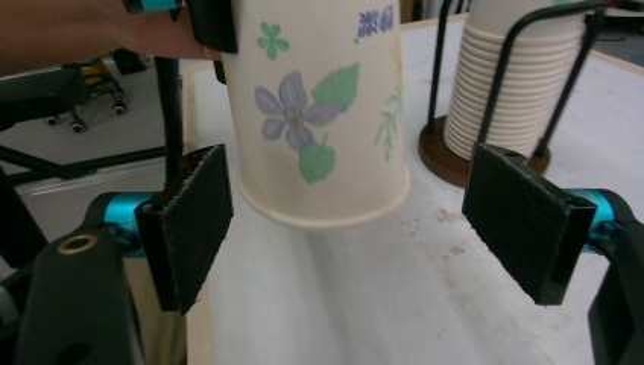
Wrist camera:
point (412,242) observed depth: 0.23 m
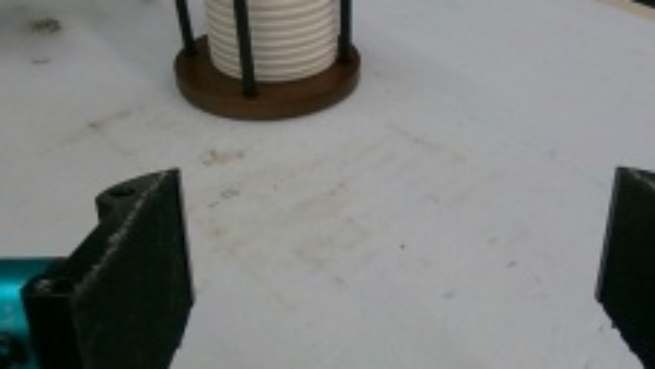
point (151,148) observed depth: 0.32 m
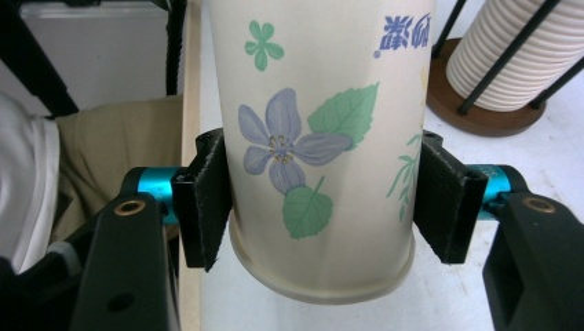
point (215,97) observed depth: 0.26 m
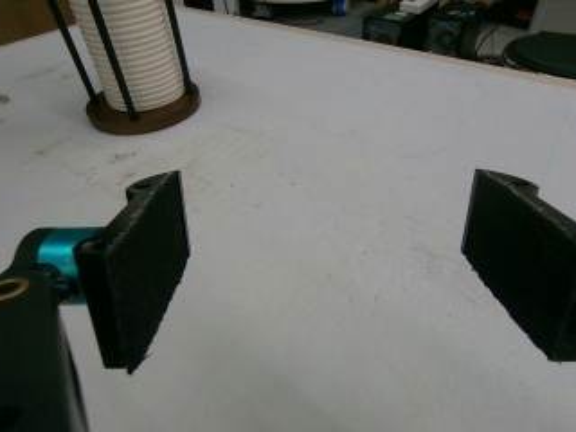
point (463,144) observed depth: 0.31 m
